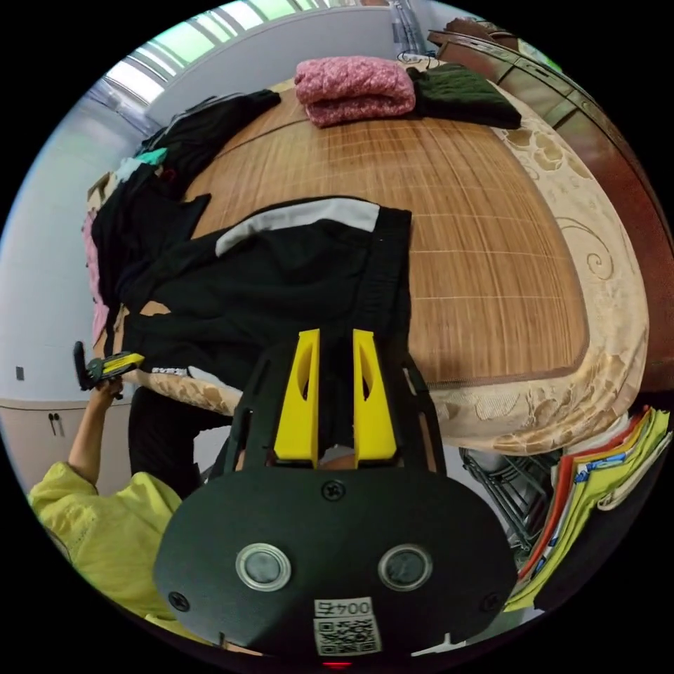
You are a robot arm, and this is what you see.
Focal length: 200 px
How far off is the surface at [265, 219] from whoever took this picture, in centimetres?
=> It's about 32.4 cm away.
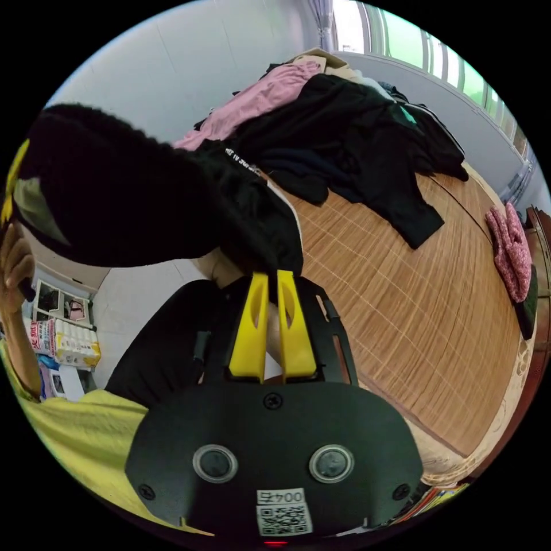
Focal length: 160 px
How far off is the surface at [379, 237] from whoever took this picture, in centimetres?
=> It's about 35.5 cm away.
